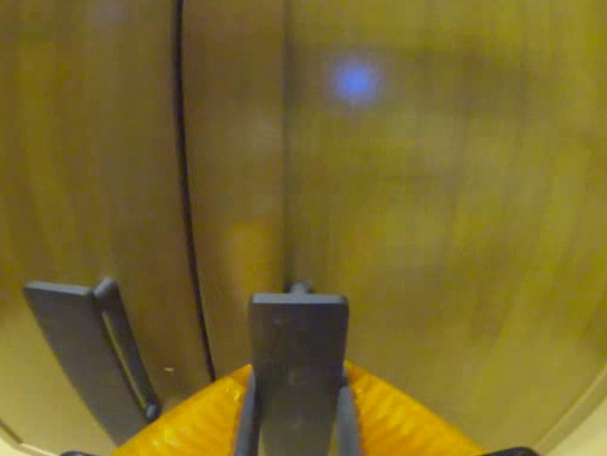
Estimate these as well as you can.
Q: Tell me the distance between the camera and the spot at pixel (334, 271). Reply in plain English.
A: The spot at pixel (334, 271) sits 16 cm from the camera.
Q: Give me the depth of the spot at pixel (478, 71). Reply in plain English.
A: From the lens, the spot at pixel (478, 71) is about 12 cm away.
Q: what is distance between the spot at pixel (481, 295) and the spot at pixel (402, 87)
Reply in plain English.
A: Between the spot at pixel (481, 295) and the spot at pixel (402, 87), the distance is 12 cm.
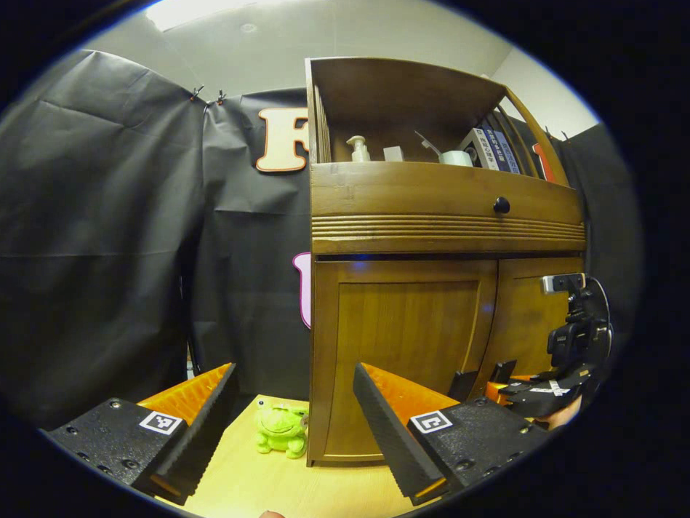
Q: Tell me the distance between the camera and the spot at pixel (438, 368). Reply in plain English.
A: The spot at pixel (438, 368) sits 32 cm from the camera.
Q: Give me the depth of the spot at pixel (141, 372). Reply in plain English.
A: From the lens, the spot at pixel (141, 372) is about 33 cm away.
Q: what is distance between the spot at pixel (438, 368) and the spot at pixel (141, 372)
Reply in plain English.
A: Between the spot at pixel (438, 368) and the spot at pixel (141, 372), the distance is 64 cm.
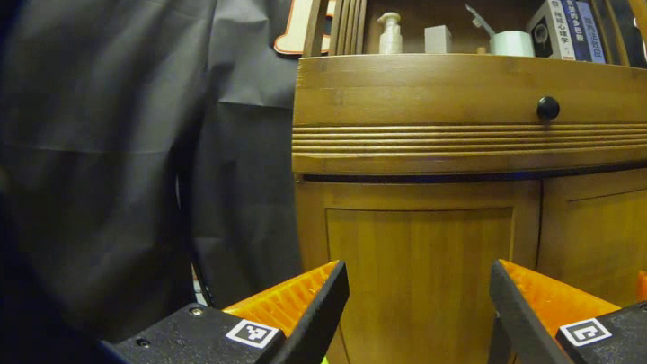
Q: Tell me the distance between the camera and the spot at pixel (412, 121). Reply in plain English.
A: The spot at pixel (412, 121) sits 27 cm from the camera.
Q: Give me the depth of the spot at pixel (259, 90). Reply in plain English.
A: From the lens, the spot at pixel (259, 90) is about 73 cm away.
Q: what is distance between the spot at pixel (525, 139) and the spot at pixel (637, 107)
Reply in plain English.
A: Between the spot at pixel (525, 139) and the spot at pixel (637, 107), the distance is 18 cm.
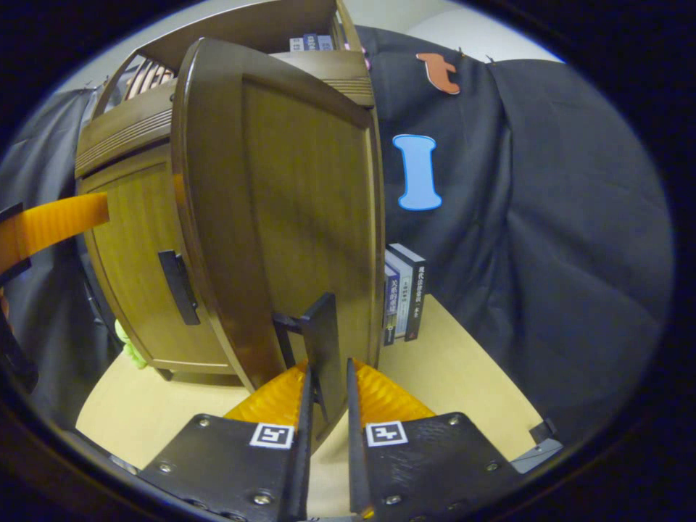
Q: Tell me the distance between the camera and the spot at pixel (425, 170). Reply in plain English.
A: The spot at pixel (425, 170) sits 70 cm from the camera.
Q: Give me the depth of the spot at pixel (428, 283). Reply in plain English.
A: From the lens, the spot at pixel (428, 283) is about 82 cm away.
Q: what is distance between the spot at pixel (452, 341) and the spot at pixel (397, 279)
Reply in plain English.
A: Between the spot at pixel (452, 341) and the spot at pixel (397, 279), the distance is 26 cm.
